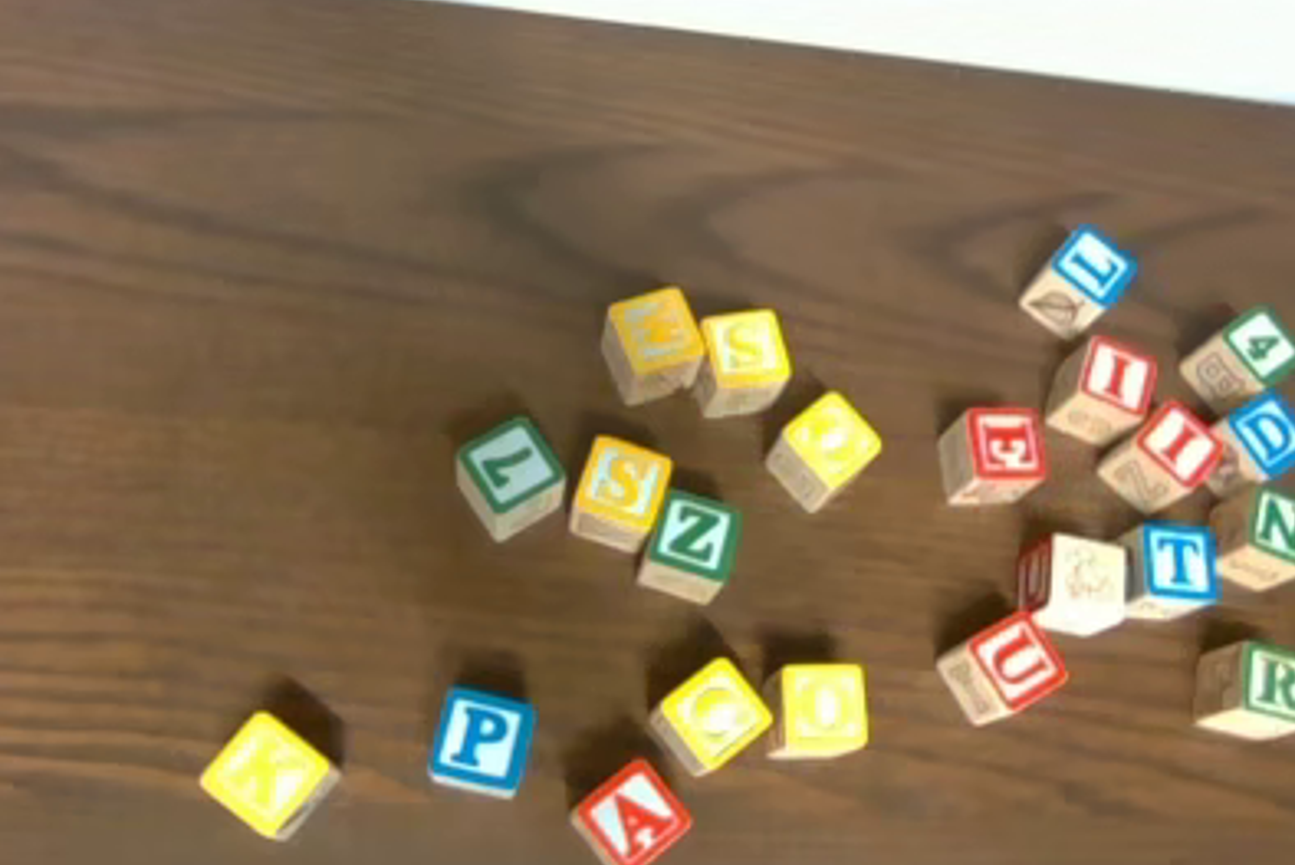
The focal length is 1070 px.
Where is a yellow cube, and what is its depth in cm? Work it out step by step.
Pixel: (714, 715)
Opposite edges: (669, 751), (748, 688)
Apparent span = √((748 - 669)² + (751 - 688)²) = 101 px
Physical span ≈ 3.6 cm
Depth = focal length · physical span / apparent span = 1070 · 3.6 / 101 = 38.1 cm
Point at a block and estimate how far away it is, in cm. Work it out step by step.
Pixel: (267, 777)
Opposite edges: (227, 743), (311, 812)
Apparent span = √((311 - 227)² + (812 - 743)²) = 109 px
Physical span ≈ 3.5 cm
Depth = focal length · physical span / apparent span = 1070 · 3.5 / 109 = 34.4 cm
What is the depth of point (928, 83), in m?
0.502
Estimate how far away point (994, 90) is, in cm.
50.7
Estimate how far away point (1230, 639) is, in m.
0.443
